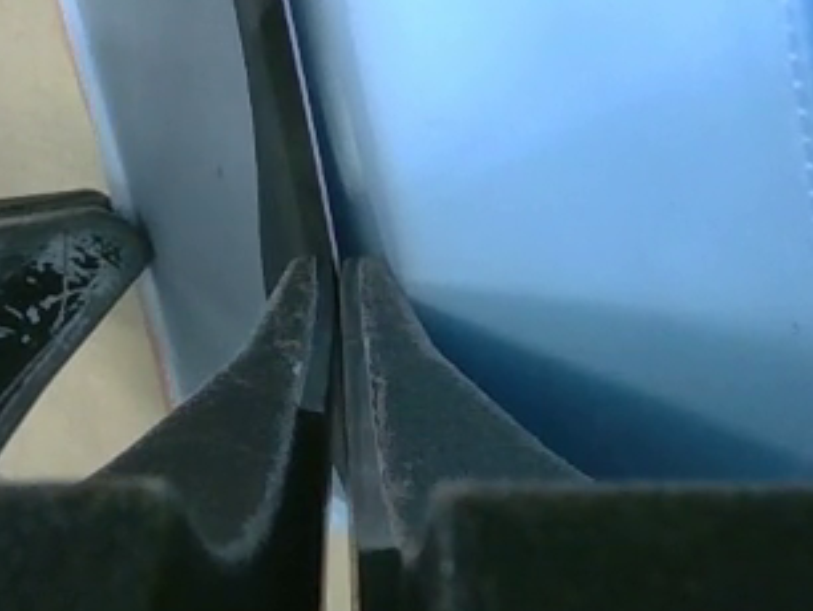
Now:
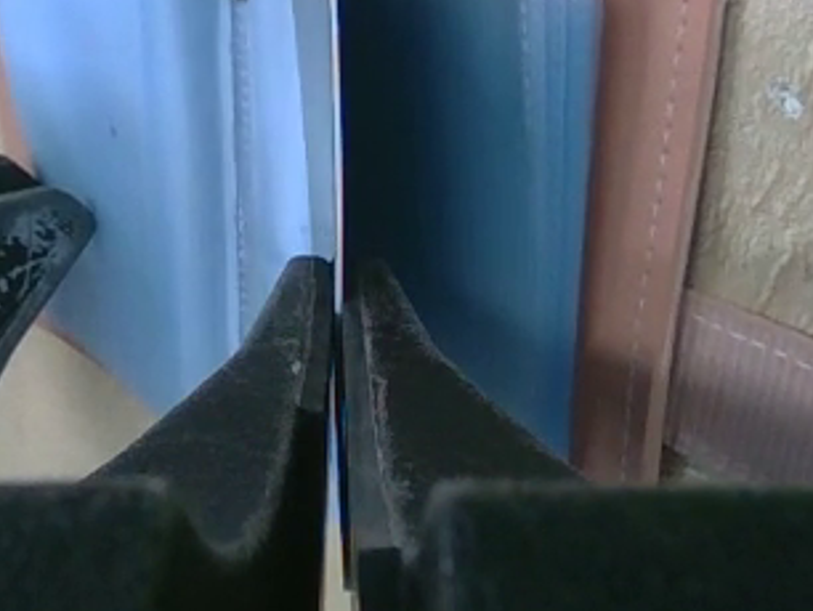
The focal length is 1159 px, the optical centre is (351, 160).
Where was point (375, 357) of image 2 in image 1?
on the gripper
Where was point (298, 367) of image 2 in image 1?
on the gripper
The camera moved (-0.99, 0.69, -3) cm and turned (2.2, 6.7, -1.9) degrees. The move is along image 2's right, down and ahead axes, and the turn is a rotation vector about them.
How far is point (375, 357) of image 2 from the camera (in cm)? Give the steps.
Match in image 1: it moves with the camera, so can't triangulate
Estimated depth ≈ 10.6 cm
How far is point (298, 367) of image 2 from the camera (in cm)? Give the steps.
Match in image 1: it moves with the camera, so can't triangulate
Estimated depth ≈ 10.3 cm
